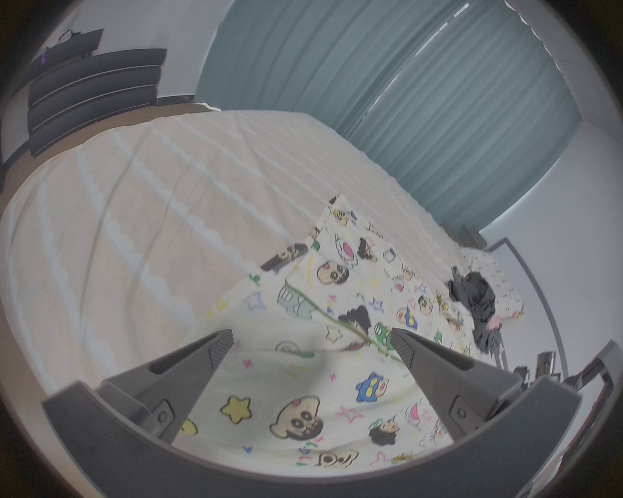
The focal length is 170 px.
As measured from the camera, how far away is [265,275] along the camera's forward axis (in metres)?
0.179

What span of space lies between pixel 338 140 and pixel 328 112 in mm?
527

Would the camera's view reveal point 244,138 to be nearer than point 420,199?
Yes

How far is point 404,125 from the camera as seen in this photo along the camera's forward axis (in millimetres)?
1021

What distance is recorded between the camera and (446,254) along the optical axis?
0.718m

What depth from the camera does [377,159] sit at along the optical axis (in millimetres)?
1263

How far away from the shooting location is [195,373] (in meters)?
0.053

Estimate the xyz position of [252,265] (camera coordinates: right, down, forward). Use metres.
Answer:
(-0.063, 0.019, 0.178)

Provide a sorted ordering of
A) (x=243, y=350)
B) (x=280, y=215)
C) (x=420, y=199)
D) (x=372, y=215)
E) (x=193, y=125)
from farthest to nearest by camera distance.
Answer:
(x=420, y=199)
(x=372, y=215)
(x=193, y=125)
(x=280, y=215)
(x=243, y=350)

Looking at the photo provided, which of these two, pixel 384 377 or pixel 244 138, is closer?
pixel 384 377

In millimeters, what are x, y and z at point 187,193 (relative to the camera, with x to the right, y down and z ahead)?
(-160, -72, 182)

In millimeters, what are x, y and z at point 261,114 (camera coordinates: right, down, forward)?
(-184, -501, 513)

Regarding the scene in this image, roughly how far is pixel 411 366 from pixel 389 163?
5.104 feet

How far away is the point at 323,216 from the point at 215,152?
23.5 cm

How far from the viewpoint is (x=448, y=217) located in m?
1.446

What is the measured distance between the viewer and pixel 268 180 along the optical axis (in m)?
0.285

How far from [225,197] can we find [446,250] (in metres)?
1.044

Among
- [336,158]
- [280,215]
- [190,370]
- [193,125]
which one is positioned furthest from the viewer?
[336,158]

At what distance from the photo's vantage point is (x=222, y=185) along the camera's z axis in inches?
8.74

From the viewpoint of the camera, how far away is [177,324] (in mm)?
108

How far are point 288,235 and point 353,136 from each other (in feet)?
4.506

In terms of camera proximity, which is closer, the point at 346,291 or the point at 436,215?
the point at 346,291

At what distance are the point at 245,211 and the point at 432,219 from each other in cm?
134.3
